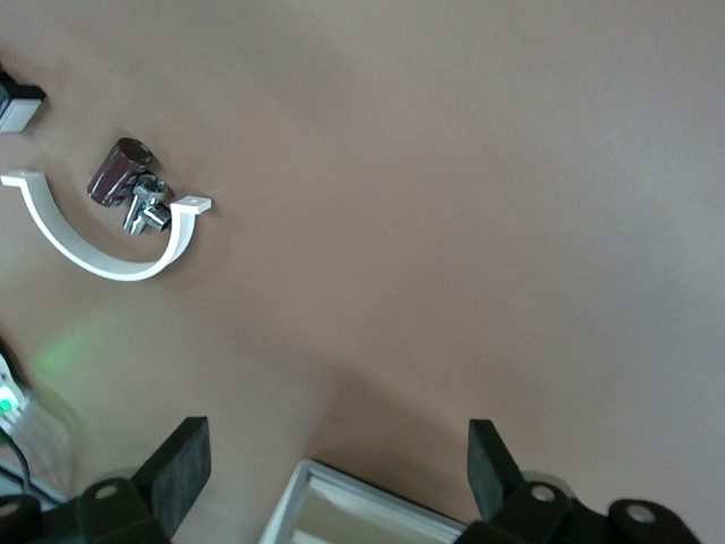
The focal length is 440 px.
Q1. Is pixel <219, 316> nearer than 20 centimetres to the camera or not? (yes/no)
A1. no

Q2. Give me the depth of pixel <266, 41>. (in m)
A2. 0.319 metres

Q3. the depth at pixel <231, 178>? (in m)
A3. 0.376 metres

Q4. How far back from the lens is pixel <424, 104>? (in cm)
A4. 32.0 centimetres

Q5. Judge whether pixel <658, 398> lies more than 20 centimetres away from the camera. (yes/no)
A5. yes

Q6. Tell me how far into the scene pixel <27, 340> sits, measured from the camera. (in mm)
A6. 523 millimetres

